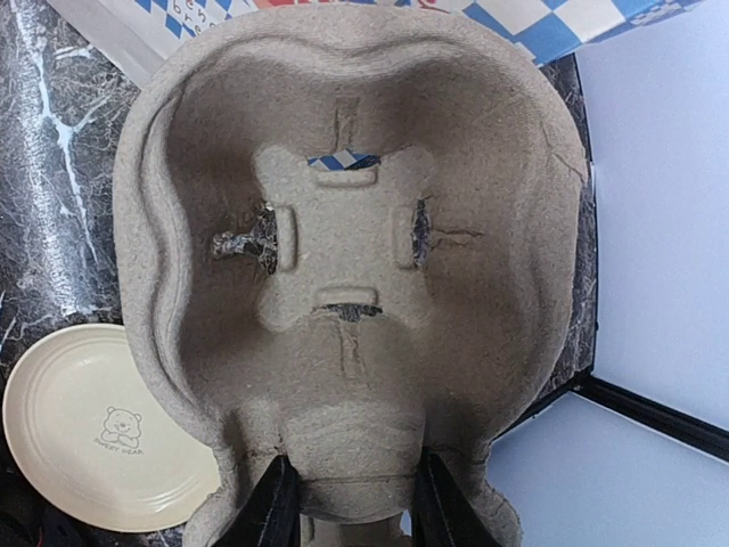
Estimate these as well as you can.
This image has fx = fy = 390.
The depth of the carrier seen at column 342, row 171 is 11.5cm.
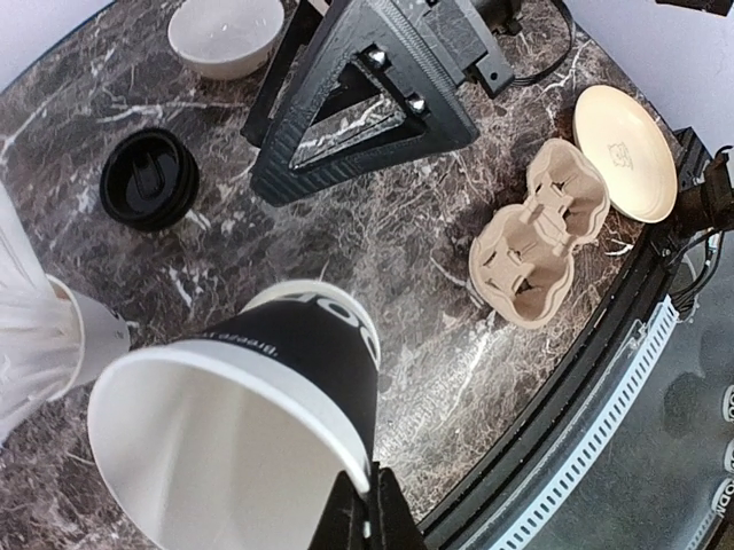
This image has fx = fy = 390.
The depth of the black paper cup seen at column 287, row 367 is 9.2cm.
